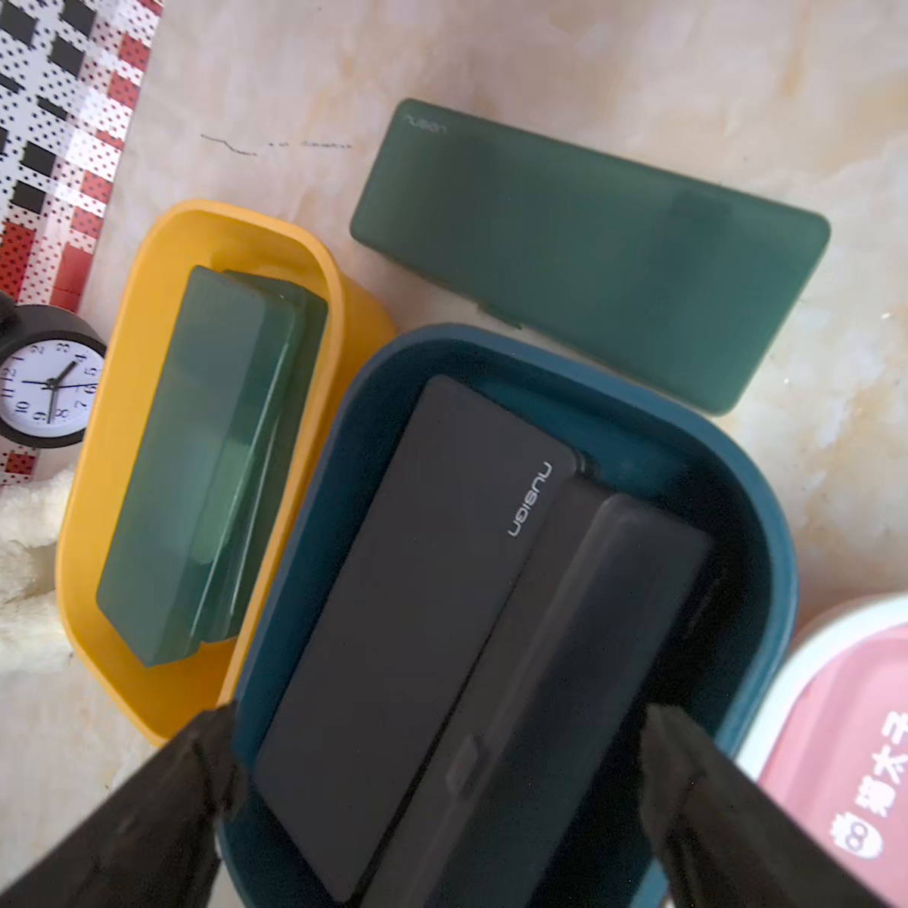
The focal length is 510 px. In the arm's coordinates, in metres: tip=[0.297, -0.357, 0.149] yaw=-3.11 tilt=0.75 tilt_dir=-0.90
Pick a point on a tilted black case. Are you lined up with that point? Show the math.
Tilted black case: at (564, 669)
Going straight down, the gripper lands at: (549, 644)
Gap right in the picture ≈ 0.004 m
Gap up in the picture ≈ -0.007 m
Picture right, in the arm's axes = (cos(yaw), sin(yaw)) = (cos(-3.11), sin(-3.11)) = (-1.000, -0.032)
Picture up, in the arm's axes = (-sin(yaw), cos(yaw)) = (0.032, -1.000)
Move = gap right * picture right + gap up * picture up = 0.004 * (-1.000, -0.032) + (-0.007) * (0.032, -1.000) = (-0.004, 0.007) m
Target = tip + move = (0.297, -0.357) + (-0.004, 0.007) = (0.293, -0.350) m
Distance to move = sqrt((-0.004)^2 + 0.007^2) = 0.008 m
Lined up (within 0.02 m)? 0.008 < 0.02, so yes
